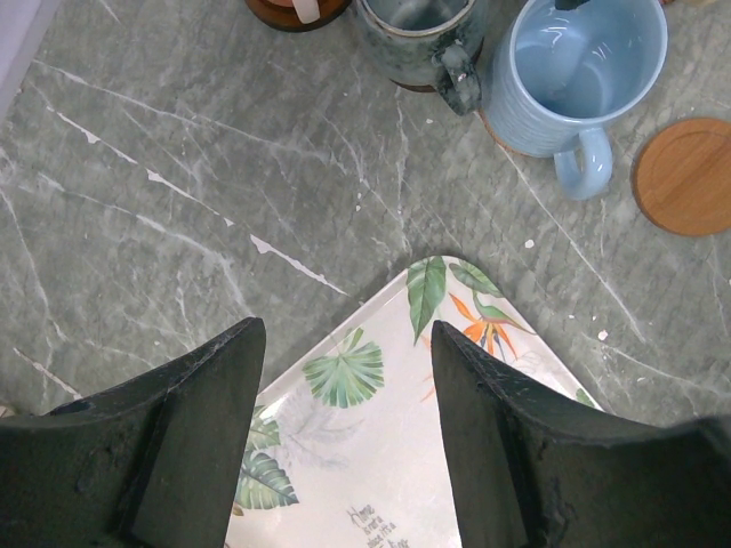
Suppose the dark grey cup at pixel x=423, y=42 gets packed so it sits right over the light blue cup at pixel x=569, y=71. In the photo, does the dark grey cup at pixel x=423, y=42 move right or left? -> right
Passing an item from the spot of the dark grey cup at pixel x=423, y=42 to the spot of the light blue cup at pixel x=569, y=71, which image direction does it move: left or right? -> right
